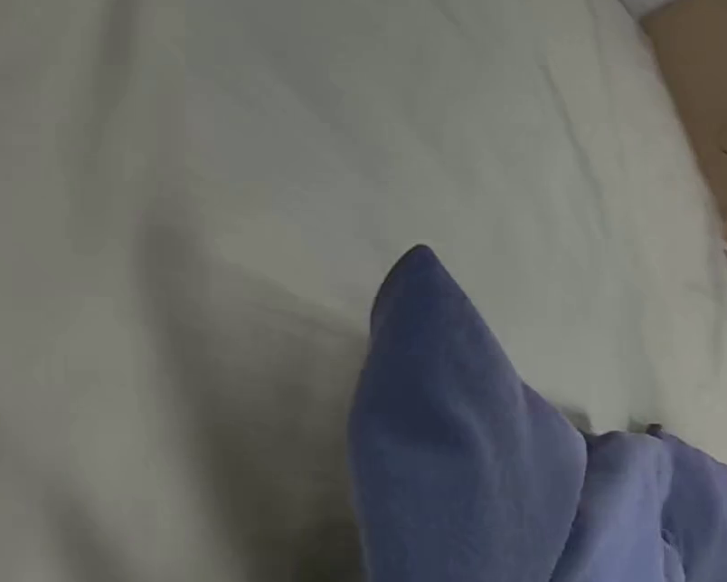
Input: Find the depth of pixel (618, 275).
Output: Around 33.3 centimetres.
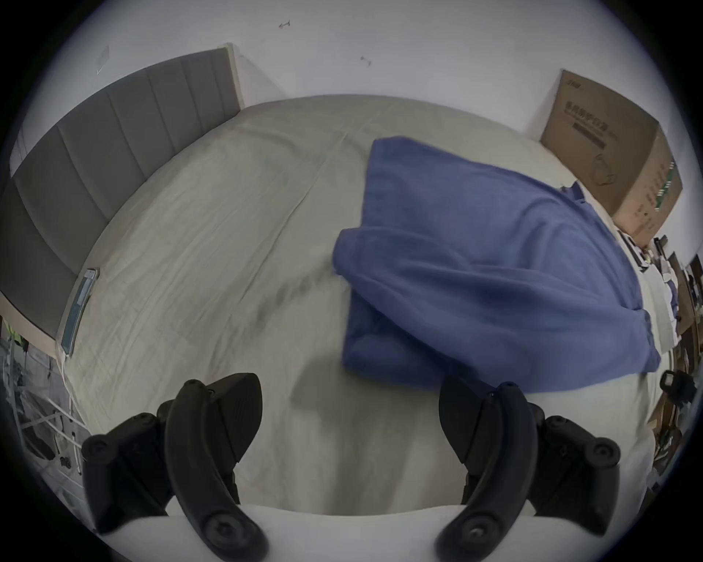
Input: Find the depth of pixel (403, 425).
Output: Around 10.4 centimetres.
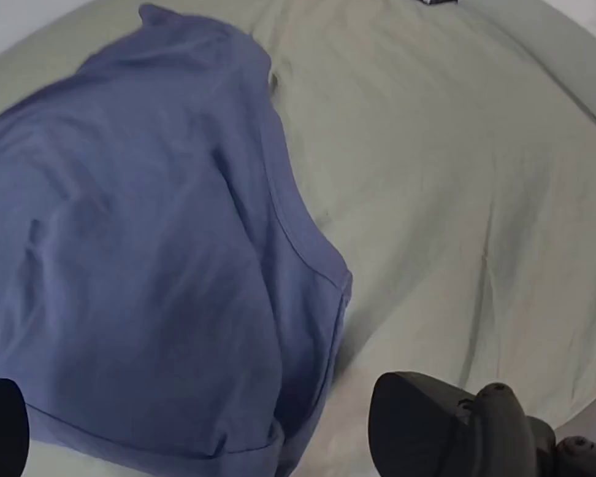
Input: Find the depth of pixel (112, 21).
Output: Around 52.1 centimetres.
